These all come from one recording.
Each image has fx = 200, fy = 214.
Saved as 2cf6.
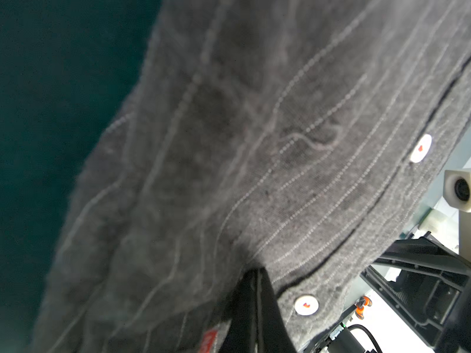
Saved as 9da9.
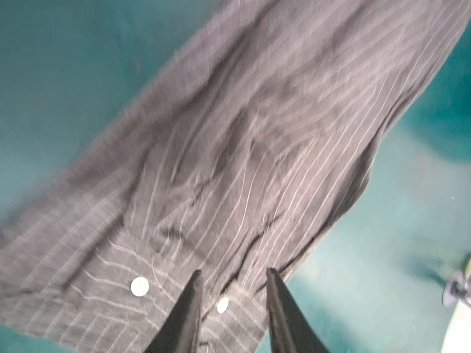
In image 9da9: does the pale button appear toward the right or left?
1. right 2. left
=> 2.
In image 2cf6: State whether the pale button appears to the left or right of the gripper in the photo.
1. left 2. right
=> 2.
